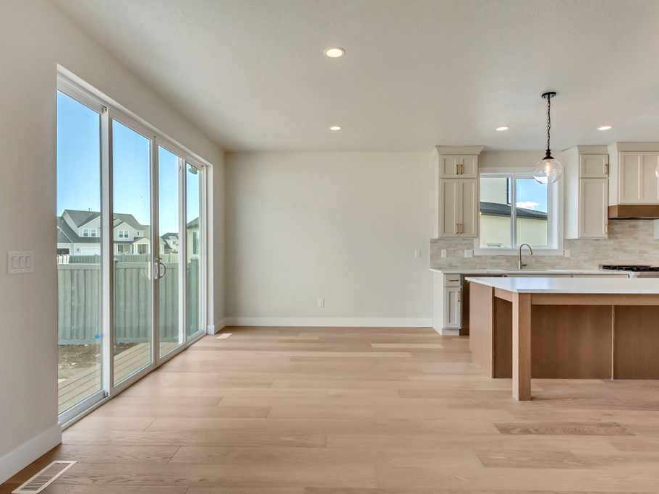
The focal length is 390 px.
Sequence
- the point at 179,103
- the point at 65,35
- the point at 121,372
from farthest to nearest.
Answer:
the point at 179,103 > the point at 121,372 > the point at 65,35

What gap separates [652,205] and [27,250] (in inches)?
250

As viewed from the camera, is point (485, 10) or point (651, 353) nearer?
point (485, 10)

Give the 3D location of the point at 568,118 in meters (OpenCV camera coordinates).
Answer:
(2.47, -1.32, 4.01)

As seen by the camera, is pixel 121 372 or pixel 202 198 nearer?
pixel 121 372

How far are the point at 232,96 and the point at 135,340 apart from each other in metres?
2.27

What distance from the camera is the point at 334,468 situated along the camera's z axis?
6.46 ft

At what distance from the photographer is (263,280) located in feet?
18.4

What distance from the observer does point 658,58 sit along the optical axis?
271 cm

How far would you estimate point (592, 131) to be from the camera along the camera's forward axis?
14.7ft

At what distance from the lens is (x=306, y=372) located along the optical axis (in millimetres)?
3484

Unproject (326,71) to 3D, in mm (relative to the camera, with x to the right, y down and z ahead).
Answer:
(-20, -1338, 3009)

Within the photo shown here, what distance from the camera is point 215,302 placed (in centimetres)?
515

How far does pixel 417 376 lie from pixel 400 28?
8.70ft

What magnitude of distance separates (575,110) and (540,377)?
8.32 feet

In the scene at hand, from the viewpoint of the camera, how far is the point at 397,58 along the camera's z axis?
2.78 meters

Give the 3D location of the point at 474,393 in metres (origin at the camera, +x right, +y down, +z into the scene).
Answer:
(1.10, 1.11, 2.95)

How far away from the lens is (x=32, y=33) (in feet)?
6.80

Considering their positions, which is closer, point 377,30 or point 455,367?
point 377,30

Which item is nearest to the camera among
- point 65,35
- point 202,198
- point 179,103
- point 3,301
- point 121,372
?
point 3,301

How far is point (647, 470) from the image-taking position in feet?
6.24

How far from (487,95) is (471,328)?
7.33 feet

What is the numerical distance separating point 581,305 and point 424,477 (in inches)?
86.0
